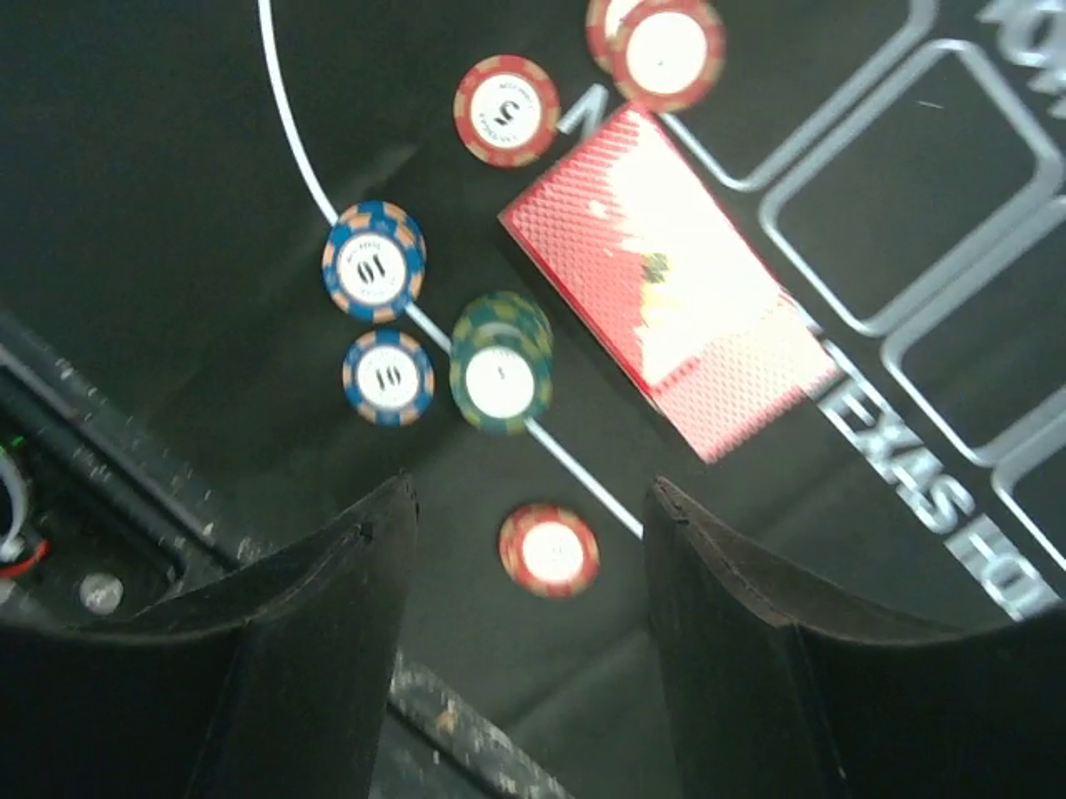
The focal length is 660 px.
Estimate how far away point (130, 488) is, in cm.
31.0
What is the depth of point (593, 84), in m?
0.248
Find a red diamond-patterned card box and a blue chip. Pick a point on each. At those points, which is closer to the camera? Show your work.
Red diamond-patterned card box: pixel (620, 225), depth ~ 24.1 cm
Blue chip: pixel (387, 373), depth ~ 28.1 cm
Compare the depths: 24.1 < 28.1
Answer: red diamond-patterned card box
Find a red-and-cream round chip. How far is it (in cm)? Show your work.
Location: (505, 109)
Edges: (506, 55), (506, 167)
Size in pixels = 167 - 55 = 112 px
Real size ~ 4.0 cm
Depth = focal length * real size / size in pixels = 660 * 4.0 / 112 = 23.6 cm
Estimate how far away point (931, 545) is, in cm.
29.2
